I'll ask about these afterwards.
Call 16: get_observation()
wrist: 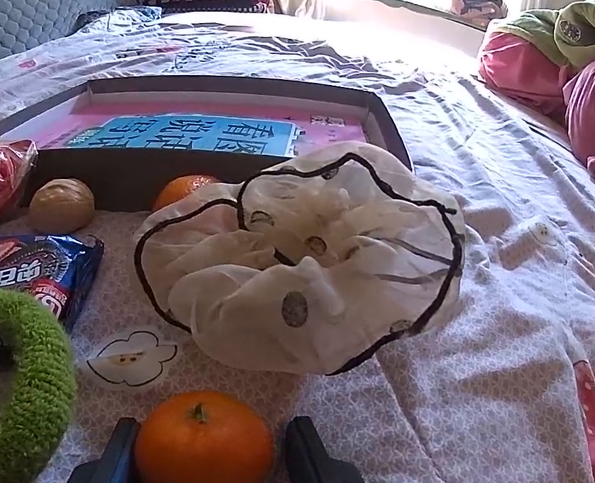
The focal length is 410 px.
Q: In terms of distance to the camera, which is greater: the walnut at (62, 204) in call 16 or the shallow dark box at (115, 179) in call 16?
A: the shallow dark box
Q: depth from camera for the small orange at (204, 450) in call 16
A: 8.5 centimeters
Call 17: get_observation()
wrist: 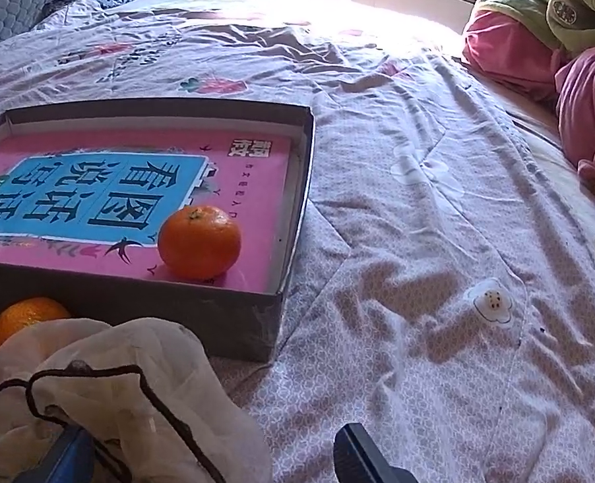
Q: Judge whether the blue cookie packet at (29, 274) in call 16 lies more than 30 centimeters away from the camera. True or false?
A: false
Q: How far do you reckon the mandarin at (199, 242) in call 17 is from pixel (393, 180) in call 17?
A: 18.5 centimeters
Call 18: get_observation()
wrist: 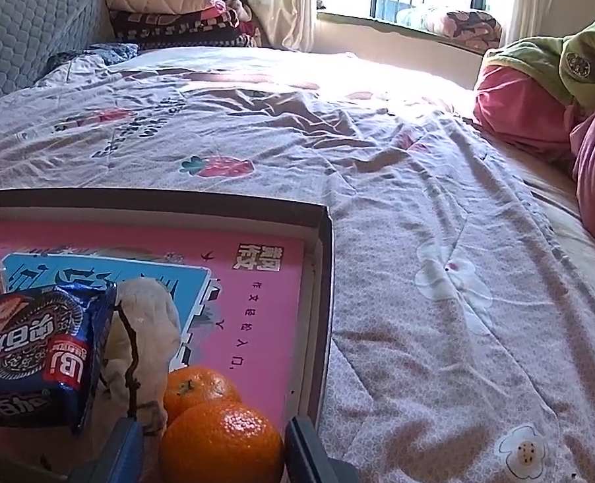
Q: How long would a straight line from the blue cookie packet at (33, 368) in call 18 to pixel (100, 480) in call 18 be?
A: 5.8 centimeters
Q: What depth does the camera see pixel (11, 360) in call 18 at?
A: 10.9 centimeters
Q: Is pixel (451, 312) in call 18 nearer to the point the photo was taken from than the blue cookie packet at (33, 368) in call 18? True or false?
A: false
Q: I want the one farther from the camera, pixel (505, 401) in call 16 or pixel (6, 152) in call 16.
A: pixel (6, 152) in call 16
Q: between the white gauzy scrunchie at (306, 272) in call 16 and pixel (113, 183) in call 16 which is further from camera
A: pixel (113, 183) in call 16
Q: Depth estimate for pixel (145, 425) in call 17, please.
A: 8.7 centimeters
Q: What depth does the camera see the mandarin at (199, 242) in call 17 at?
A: 17.1 centimeters
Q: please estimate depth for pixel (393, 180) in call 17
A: 30.6 centimeters
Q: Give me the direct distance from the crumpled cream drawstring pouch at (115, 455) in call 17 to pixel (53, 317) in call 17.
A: 7.2 centimeters
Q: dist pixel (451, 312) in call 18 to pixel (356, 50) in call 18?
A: 267.7 centimeters
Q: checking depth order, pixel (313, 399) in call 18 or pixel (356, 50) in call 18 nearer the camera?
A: pixel (313, 399) in call 18
